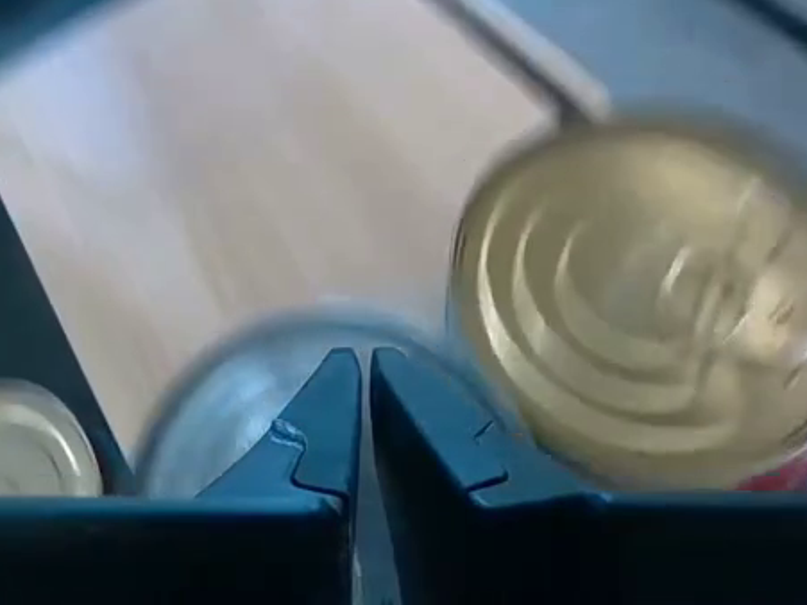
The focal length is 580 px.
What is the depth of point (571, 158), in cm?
14.2
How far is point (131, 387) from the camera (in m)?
0.20
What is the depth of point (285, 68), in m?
0.25
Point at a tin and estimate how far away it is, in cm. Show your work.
Location: (666, 285)
Edges: (581, 127), (753, 471)
Apparent span = √((753 − 581)² + (471 − 127)²) = 385 px
True span ≈ 8.5 cm
Depth = focal length × true span / apparent span = 580 × 8.5 / 385 = 12.8 cm
